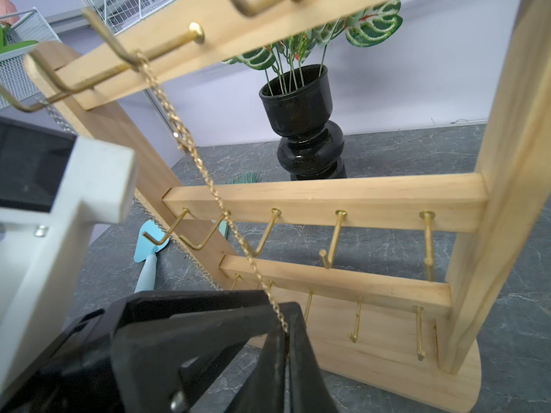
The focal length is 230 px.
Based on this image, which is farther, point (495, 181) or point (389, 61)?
point (389, 61)

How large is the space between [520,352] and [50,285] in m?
0.307

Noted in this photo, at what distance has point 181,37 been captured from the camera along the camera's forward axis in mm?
86

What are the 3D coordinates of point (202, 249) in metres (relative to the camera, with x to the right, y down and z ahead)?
(-0.066, 0.036, 0.214)

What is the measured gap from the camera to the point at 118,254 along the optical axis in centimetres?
49.8

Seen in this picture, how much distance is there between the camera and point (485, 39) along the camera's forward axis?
12.94 inches

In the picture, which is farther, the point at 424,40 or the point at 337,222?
the point at 424,40

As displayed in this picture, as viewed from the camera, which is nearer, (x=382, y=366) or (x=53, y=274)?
(x=53, y=274)

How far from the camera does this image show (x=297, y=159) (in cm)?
32.0

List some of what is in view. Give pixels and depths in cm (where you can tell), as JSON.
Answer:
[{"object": "hook", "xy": [166, 45], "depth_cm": 8.9}, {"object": "middle-row hooks", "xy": [336, 237]}, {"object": "necklace", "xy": [181, 139]}]

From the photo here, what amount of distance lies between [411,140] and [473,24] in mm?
171

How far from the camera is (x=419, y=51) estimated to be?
1.239 feet

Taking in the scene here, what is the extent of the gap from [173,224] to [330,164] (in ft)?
0.696

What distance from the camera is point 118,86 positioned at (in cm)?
11.6

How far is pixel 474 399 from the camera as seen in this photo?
0.558ft

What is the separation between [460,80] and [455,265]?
0.394m

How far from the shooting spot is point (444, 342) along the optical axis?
0.170 meters

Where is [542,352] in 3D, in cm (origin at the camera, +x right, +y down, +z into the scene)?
(21.5, 11.0, 18.0)
